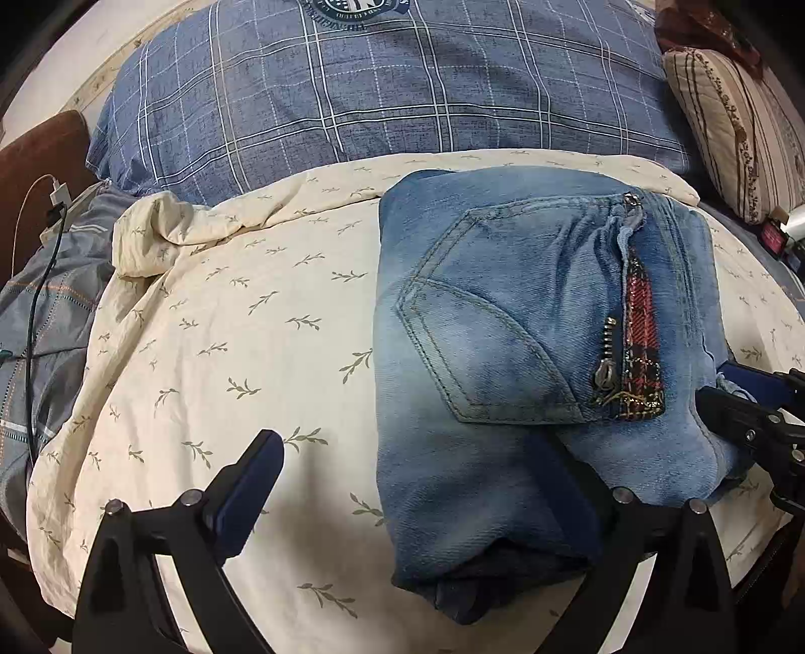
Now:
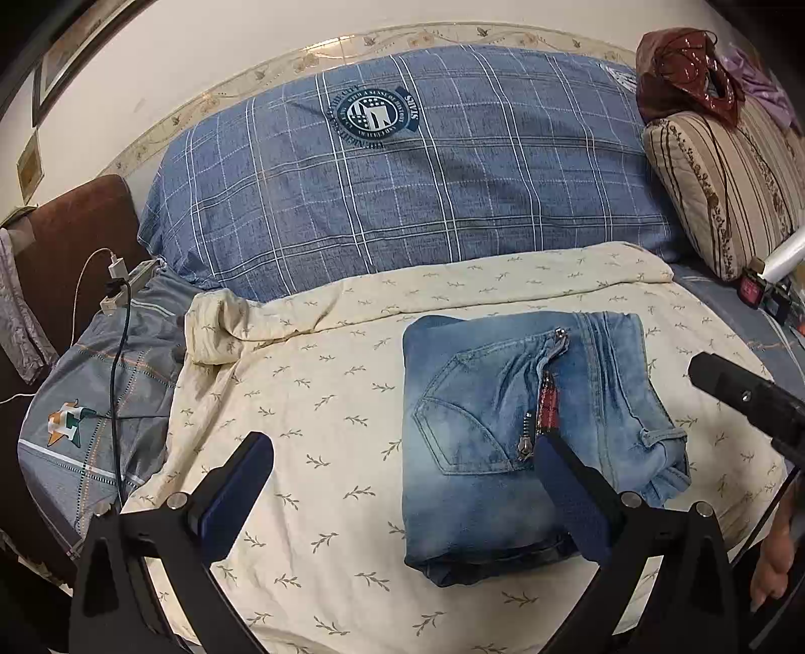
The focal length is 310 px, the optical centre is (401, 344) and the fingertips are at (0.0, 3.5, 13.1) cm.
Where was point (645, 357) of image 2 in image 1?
[714, 271]
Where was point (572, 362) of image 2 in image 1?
[653, 246]
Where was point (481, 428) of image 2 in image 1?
[528, 339]
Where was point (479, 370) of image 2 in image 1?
[511, 236]
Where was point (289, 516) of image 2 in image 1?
[198, 478]
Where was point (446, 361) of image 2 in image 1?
[452, 221]
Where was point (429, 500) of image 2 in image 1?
[436, 468]
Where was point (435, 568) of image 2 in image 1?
[452, 591]
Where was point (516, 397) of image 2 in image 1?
[587, 286]
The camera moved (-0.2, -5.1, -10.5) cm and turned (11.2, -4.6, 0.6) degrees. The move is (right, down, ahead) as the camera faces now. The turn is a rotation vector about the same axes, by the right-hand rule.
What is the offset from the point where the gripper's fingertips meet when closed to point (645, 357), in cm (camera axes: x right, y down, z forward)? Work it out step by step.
Same point in image 1: (714, 271)
Lens distortion: too large to triangulate
Depth ≈ 22.1 cm
Right of the camera ≈ 22.7 cm
Down from the camera ≈ 1.2 cm
Offset = (right, down, depth) - fingertips = (22.7, 1.2, 22.1) - (0.0, 3.5, 13.1) = (22.7, -2.3, 9.0) cm
Would closing now pinch that exact spot? no
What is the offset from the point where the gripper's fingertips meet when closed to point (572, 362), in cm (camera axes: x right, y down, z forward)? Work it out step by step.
Same point in image 1: (653, 246)
Lens distortion: too large to triangulate
Depth ≈ 21.7 cm
Right of the camera ≈ 13.5 cm
Down from the camera ≈ 1.4 cm
Offset = (right, down, depth) - fingertips = (13.5, 1.4, 21.7) - (0.0, 3.5, 13.1) = (13.5, -2.1, 8.6) cm
Would closing now pinch that exact spot? no
